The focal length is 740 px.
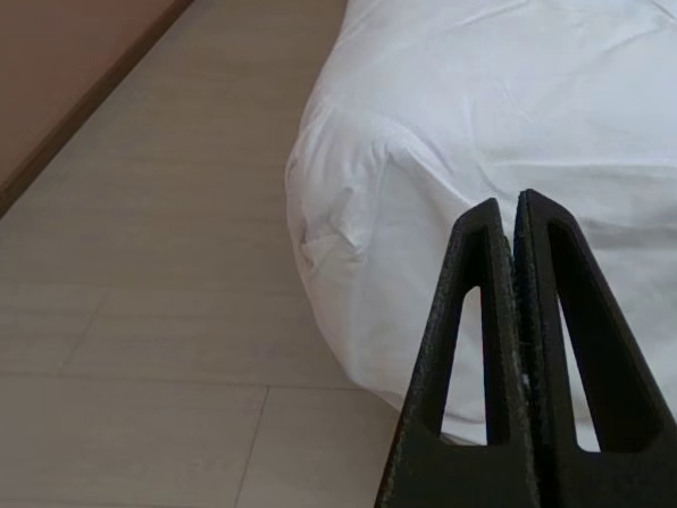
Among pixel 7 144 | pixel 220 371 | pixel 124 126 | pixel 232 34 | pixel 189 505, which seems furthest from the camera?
pixel 232 34

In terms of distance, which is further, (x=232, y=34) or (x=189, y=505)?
(x=232, y=34)

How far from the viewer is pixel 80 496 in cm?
92.2

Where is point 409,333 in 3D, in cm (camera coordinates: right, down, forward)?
(5.3, 5.8, 54.1)

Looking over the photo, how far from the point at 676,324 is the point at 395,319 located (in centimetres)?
20.0

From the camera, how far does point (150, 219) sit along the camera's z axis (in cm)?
136.9

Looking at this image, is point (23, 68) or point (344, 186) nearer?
point (344, 186)

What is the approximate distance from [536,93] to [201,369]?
0.714 meters

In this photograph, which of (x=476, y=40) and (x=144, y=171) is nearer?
(x=476, y=40)

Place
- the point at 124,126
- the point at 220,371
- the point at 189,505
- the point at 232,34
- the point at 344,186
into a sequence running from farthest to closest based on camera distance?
the point at 232,34
the point at 124,126
the point at 220,371
the point at 189,505
the point at 344,186

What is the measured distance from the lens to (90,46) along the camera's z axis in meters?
1.698

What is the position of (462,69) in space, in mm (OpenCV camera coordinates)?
(89, -130, 516)

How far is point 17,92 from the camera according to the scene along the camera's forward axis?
4.733 feet

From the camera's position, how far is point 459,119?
1.588 ft

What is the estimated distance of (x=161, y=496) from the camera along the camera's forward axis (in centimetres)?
91.1

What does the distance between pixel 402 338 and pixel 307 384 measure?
510 mm

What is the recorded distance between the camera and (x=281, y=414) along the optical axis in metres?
0.993

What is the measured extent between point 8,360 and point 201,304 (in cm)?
27.1

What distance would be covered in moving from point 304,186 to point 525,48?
0.631 feet

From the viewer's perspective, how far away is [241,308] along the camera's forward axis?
3.836ft

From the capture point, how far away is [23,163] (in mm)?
1466

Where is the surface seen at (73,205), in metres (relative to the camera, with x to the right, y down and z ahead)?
(-0.472, -0.089, 1.418)

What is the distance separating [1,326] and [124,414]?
28.3cm
